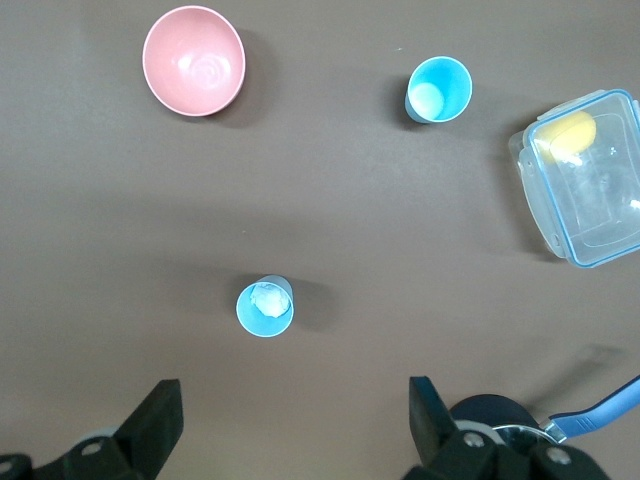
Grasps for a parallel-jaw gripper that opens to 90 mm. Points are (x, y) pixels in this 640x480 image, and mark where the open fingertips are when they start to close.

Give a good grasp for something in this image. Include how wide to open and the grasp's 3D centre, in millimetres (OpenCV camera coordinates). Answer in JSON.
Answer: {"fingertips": [[405, 119], [420, 105]], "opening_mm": 27, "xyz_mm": [121, -173, 516]}

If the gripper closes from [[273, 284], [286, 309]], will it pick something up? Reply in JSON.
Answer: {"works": false, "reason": "too_narrow"}

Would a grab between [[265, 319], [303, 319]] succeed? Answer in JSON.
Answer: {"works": false, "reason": "slips"}

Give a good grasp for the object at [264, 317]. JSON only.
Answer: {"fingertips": [[244, 282], [297, 312]]}

